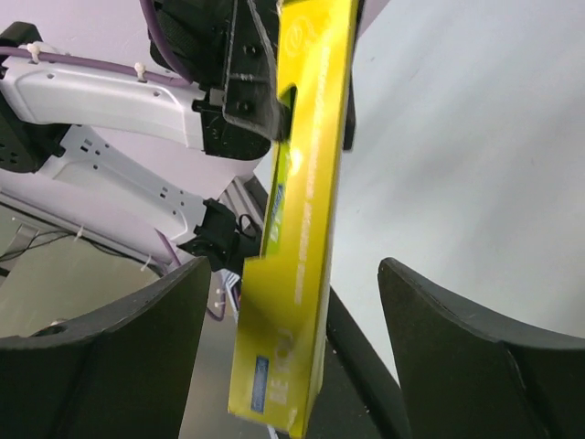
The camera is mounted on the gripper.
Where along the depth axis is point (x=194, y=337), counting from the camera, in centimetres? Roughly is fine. 12 cm.
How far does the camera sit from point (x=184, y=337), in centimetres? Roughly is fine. 11 cm.
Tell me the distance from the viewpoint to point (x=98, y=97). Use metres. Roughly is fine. 0.32 m.
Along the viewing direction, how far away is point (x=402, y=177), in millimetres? 479 mm.
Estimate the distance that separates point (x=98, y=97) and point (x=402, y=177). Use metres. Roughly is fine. 0.36 m.
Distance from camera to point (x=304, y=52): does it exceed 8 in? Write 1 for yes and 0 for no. 0
